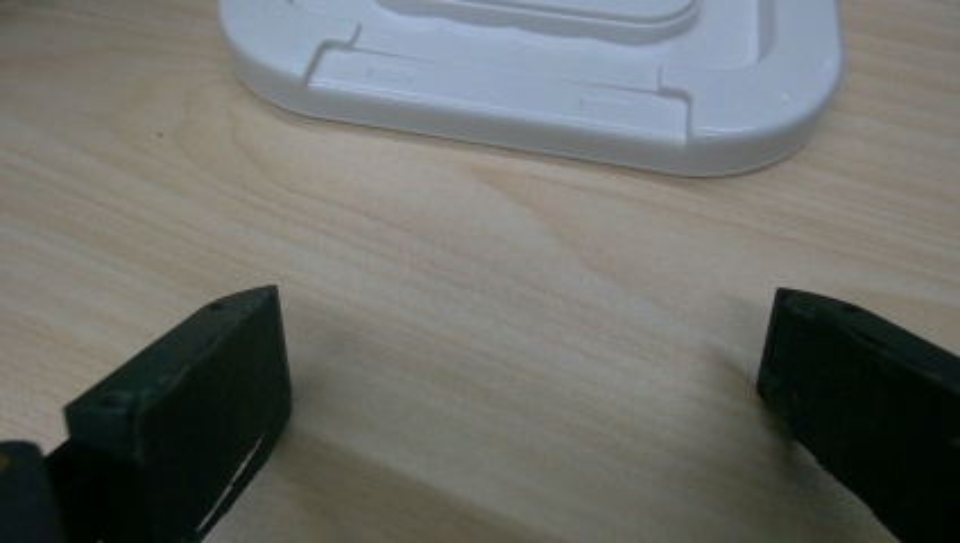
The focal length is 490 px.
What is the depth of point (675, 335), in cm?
10.2
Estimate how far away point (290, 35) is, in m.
0.126
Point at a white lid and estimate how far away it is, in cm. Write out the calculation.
Pixel: (682, 87)
Edges: (252, 88), (834, 88)
Apparent size = 834 - 252 = 582 px
Actual size ≈ 14.6 cm
Distance from the camera = focal length * actual size / apparent size = 490 * 14.6 / 582 = 12.3 cm
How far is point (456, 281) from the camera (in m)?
0.108
